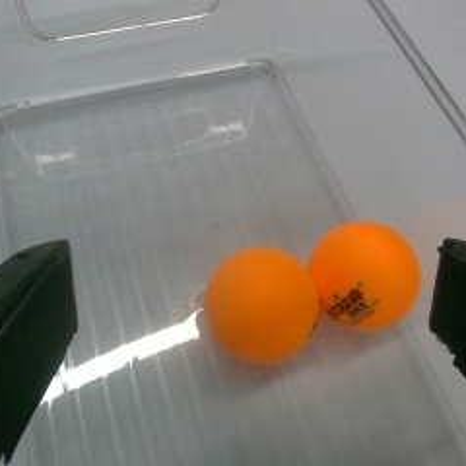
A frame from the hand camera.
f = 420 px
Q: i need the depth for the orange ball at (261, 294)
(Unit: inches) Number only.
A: 5.4
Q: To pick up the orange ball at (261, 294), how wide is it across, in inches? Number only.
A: 1.5
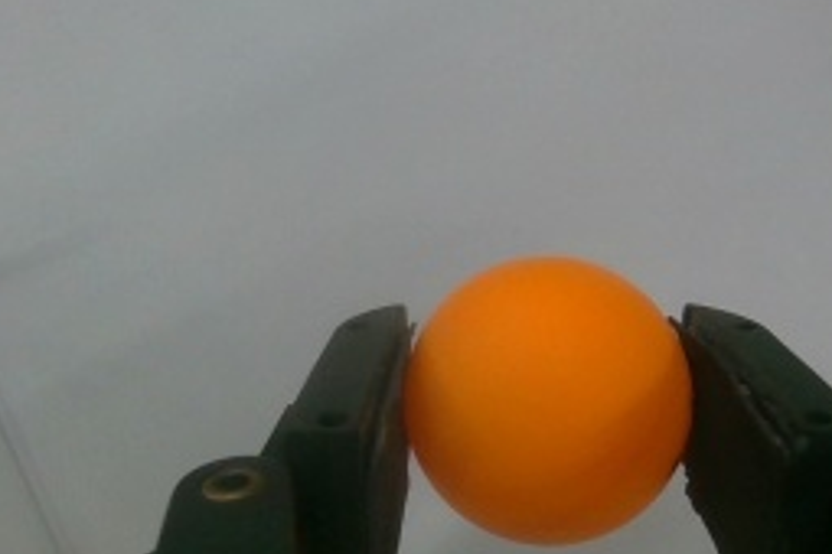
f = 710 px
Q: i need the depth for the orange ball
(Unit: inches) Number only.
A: 3.2
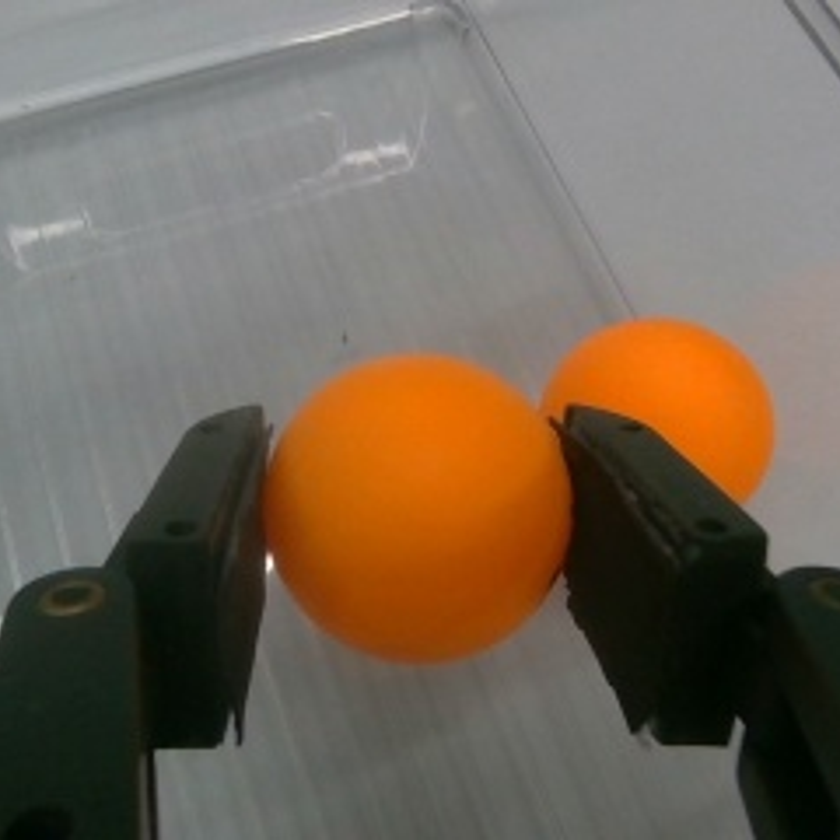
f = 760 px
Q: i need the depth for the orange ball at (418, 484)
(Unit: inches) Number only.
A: 3.2
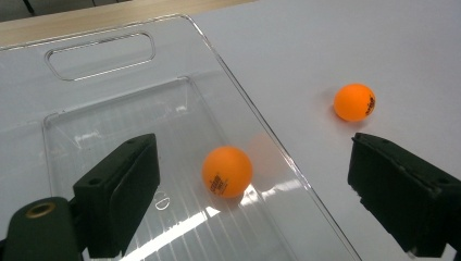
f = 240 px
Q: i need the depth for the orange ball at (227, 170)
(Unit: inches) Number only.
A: 6.8
